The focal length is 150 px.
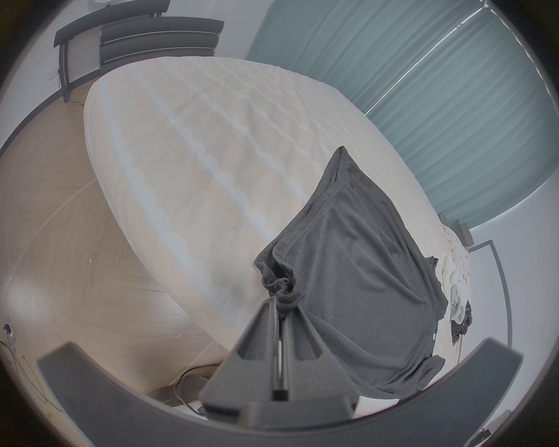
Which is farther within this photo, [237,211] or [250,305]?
[237,211]

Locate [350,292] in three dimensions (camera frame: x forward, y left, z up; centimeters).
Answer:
(16.4, -8.7, -8.4)

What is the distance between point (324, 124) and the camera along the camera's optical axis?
0.361 meters

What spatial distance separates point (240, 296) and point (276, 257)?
0.157 ft

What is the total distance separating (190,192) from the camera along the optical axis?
134 mm

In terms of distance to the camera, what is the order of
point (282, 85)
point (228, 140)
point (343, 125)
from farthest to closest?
point (343, 125), point (282, 85), point (228, 140)

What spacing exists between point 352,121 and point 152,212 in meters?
0.776

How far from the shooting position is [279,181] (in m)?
0.192

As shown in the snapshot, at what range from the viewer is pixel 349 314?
15.1 centimetres

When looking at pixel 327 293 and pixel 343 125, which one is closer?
pixel 327 293

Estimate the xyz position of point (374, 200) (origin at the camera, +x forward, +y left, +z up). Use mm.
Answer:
(273, -194, 47)

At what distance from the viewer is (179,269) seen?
0.112m

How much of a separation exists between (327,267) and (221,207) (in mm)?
130

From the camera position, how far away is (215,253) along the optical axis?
0.411 ft

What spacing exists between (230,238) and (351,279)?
0.499ft

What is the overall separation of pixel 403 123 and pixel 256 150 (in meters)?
1.626

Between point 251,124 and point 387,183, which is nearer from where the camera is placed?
point 251,124

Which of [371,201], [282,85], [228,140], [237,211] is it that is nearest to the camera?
[237,211]

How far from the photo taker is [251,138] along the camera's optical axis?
0.201m

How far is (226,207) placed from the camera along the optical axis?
0.476 feet

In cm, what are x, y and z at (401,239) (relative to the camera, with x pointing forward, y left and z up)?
(27.3, -26.7, -3.4)

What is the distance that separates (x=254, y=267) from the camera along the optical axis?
136 millimetres

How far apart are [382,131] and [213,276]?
1738 mm
